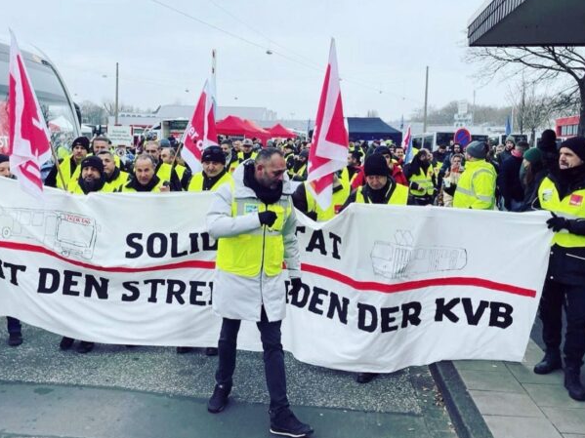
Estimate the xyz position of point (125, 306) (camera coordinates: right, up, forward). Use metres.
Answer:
(-1.45, -0.76, 5.16)

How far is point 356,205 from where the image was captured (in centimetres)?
475

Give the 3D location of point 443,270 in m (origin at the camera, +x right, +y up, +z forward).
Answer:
(1.19, -0.41, 4.70)

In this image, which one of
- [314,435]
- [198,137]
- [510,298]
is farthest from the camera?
[198,137]

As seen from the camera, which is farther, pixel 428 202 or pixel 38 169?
pixel 428 202

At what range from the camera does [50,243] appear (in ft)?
17.1

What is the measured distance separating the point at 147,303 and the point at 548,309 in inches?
130

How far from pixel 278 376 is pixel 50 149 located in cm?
300

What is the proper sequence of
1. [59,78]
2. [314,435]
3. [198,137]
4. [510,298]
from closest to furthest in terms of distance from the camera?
[314,435], [510,298], [198,137], [59,78]

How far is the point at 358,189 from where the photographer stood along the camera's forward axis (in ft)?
17.6

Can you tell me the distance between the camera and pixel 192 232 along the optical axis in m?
5.10

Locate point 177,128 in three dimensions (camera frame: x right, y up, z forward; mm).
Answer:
(-6708, 5287, 34657)

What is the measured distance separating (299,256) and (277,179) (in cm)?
84

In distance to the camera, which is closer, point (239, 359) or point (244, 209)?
point (244, 209)

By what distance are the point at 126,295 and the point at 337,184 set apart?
97.1 inches

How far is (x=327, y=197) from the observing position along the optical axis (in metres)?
4.59

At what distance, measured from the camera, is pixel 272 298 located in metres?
3.98

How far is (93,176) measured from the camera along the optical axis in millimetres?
6017

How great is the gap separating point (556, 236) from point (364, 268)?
1447mm

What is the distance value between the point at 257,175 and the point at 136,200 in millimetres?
1688

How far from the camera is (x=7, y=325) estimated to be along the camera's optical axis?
5649 millimetres

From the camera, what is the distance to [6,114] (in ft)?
23.7

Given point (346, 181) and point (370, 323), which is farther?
point (346, 181)
